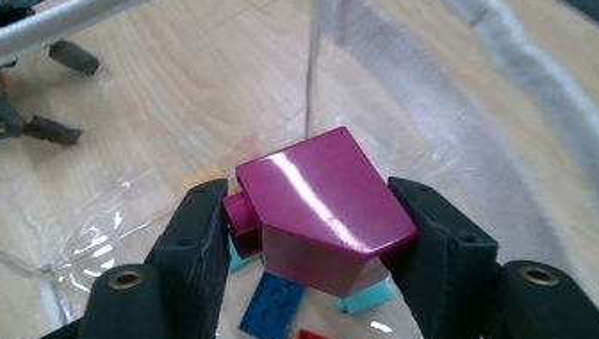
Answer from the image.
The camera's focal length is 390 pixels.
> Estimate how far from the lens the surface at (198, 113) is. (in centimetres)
Close to 35 cm.
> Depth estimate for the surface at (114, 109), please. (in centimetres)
It's 35 cm away.
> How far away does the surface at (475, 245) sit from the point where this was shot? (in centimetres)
It's 7 cm away.
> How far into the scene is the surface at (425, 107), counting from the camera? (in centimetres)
Its depth is about 18 cm.
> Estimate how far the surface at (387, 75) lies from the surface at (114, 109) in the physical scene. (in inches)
~11 in
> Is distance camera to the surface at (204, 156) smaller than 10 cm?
no
